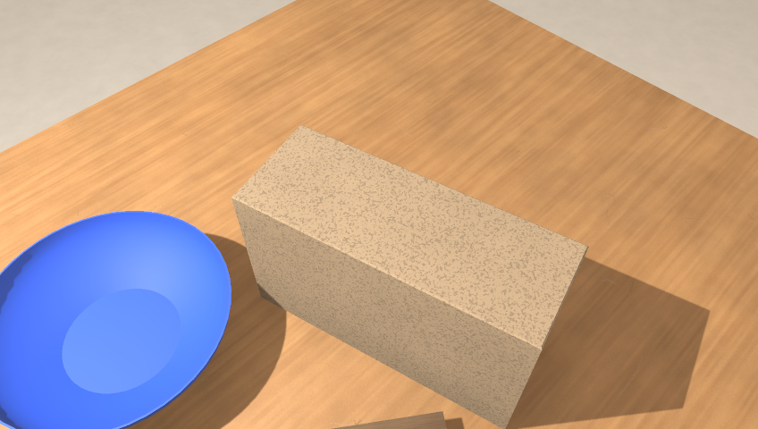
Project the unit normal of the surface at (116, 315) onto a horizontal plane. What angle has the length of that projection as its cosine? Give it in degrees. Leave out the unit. 90
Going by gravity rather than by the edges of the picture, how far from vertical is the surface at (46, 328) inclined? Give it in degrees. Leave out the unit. 58
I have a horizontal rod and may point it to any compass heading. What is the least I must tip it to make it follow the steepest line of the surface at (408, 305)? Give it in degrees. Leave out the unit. 90
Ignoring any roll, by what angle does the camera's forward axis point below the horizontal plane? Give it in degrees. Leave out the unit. 52
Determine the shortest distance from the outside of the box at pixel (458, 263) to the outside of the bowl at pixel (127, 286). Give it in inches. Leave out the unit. 0.6
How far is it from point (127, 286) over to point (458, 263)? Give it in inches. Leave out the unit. 9.0
